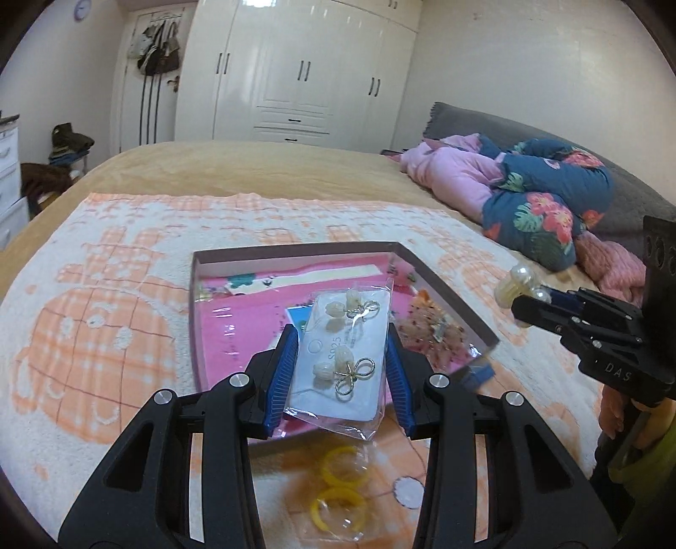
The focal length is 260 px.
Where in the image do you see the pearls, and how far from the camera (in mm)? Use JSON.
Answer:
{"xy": [518, 281], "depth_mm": 149}

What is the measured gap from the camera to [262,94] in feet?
6.54

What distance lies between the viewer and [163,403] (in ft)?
0.20

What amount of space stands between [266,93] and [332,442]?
2.67m

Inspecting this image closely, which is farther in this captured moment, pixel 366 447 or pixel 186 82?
pixel 186 82

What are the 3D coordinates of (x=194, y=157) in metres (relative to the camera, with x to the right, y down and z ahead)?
(-0.570, -0.445, 0.853)

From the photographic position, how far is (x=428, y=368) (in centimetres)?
8.5

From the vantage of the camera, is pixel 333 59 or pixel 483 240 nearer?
pixel 483 240

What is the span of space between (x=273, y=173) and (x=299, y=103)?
1947 millimetres

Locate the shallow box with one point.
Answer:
(197, 296)

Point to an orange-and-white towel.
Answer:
(106, 338)

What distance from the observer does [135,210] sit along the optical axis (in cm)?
39.6

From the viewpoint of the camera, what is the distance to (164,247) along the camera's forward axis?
1.058ft

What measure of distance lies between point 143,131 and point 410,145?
9.947 feet

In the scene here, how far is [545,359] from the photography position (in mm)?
272

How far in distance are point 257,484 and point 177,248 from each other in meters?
0.32

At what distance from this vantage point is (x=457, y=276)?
1.398 ft

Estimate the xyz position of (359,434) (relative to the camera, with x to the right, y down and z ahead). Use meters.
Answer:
(0.009, 0.066, 0.089)

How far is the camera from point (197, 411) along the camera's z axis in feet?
0.21
